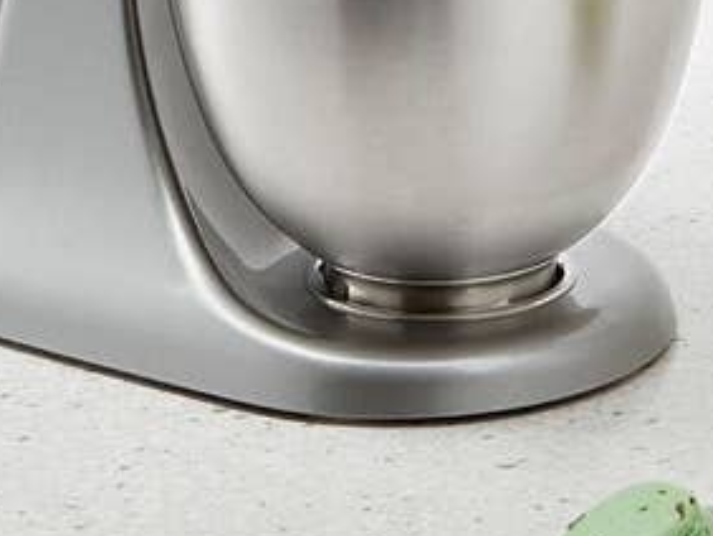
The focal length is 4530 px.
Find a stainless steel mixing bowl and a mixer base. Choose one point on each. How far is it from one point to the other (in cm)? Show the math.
Stainless steel mixing bowl: pixel (436, 16), depth ≈ 141.2 cm
Mixer base: pixel (170, 216), depth ≈ 149.0 cm
Difference in the image plane ≈ 11.2 cm
Depth difference = 149.0 - 141.2 = 7.8 cm
Distance = sqrt(difference in the image plane^2 + depth difference^2) = sqrt(11.2^2 + 7.8^2) = 13.6 cm
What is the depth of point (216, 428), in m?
1.456
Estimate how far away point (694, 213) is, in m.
1.653
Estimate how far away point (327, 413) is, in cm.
145.4
